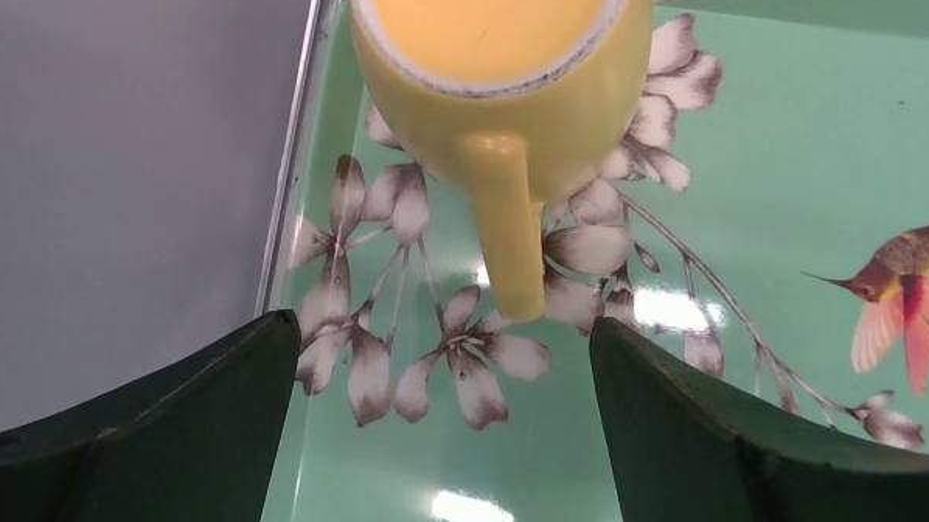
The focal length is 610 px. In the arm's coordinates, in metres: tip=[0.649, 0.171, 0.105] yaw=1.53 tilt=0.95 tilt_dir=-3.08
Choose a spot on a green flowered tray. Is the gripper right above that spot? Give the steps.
Green flowered tray: at (775, 111)
Where the gripper would land: (476, 316)
Gap right in the picture ≈ 0.103 m
Gap up in the picture ≈ 0.072 m
Picture right, in the arm's axes = (cos(yaw), sin(yaw)) = (cos(1.53), sin(1.53)) = (0.041, 0.999)
Picture up, in the arm's axes = (-sin(yaw), cos(yaw)) = (-0.999, 0.041)
Move = gap right × picture right + gap up × picture up = 0.103 × (0.041, 0.999) + 0.072 × (-0.999, 0.041) = (-0.068, 0.106) m
Target = tip + move = (0.649, 0.171) + (-0.068, 0.106) = (0.581, 0.277) m
Length of the move = √((-0.068)² + 0.106²) = 0.126 m
Lined up (within 0.02 m)? 0.126 ≥ 0.02, so no
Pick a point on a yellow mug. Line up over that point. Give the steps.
Yellow mug: at (496, 17)
Where the gripper would land: (476, 316)
Gap right in the picture ≈ 0.015 m
Gap up in the picture ≈ 0.064 m
Picture right, in the arm's axes = (cos(yaw), sin(yaw)) = (cos(1.53), sin(1.53)) = (0.041, 0.999)
Picture up, in the arm's axes = (-sin(yaw), cos(yaw)) = (-0.999, 0.041)
Move = gap right × picture right + gap up × picture up = 0.015 × (0.041, 0.999) + 0.064 × (-0.999, 0.041) = (-0.063, 0.018) m
Target = tip + move = (0.649, 0.171) + (-0.063, 0.018) = (0.586, 0.189) m
Length of the move = √((-0.063)² + 0.018²) = 0.066 m
Lined up to begin with (within 0.02 m)? 0.066 ≥ 0.02, so no
